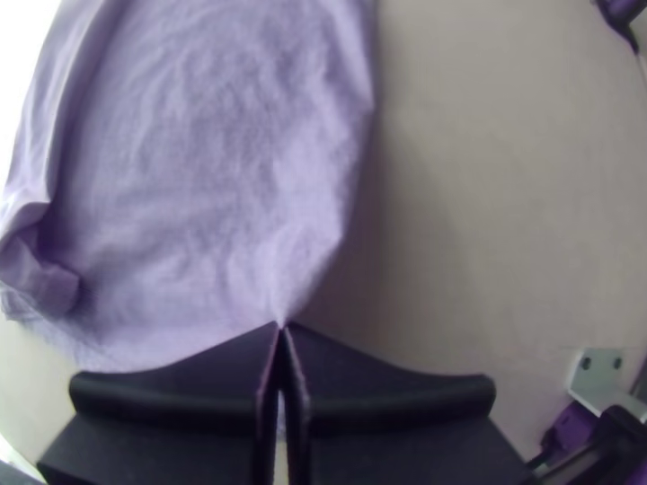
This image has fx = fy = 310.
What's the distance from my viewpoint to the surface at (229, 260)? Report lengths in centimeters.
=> 15.1
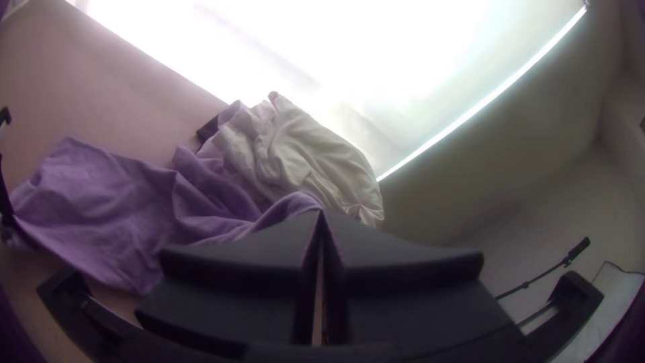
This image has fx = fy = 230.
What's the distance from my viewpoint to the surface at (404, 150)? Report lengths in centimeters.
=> 80.1
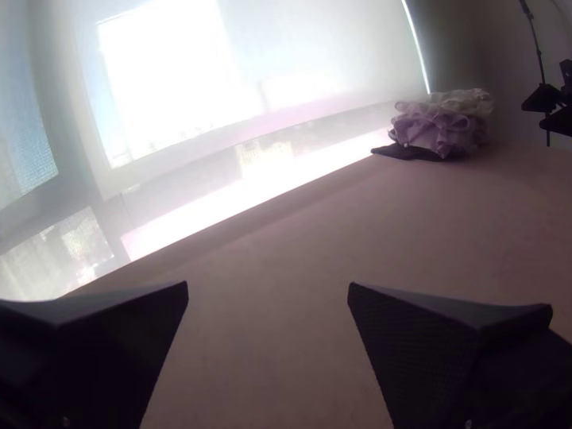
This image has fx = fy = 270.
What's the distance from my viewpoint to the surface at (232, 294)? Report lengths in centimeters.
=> 31.2
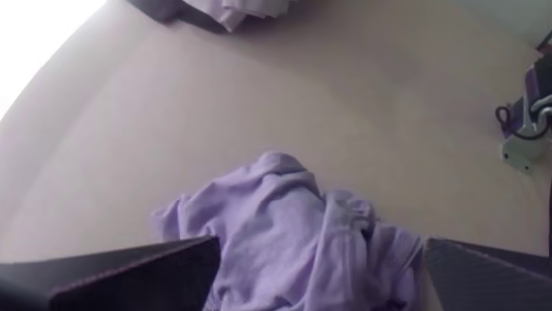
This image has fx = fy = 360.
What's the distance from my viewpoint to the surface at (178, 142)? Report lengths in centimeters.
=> 40.1
